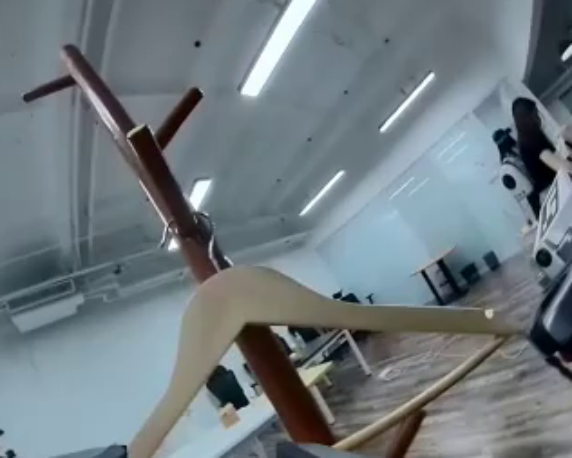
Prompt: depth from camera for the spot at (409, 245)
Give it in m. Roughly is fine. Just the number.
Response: 5.72

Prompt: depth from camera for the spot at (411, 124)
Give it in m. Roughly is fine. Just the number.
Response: 5.68

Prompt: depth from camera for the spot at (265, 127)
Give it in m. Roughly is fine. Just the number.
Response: 4.27

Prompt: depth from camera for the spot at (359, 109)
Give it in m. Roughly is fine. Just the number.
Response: 5.56

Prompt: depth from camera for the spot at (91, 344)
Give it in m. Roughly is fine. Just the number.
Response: 2.89

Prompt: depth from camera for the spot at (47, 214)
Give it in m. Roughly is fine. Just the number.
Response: 2.26

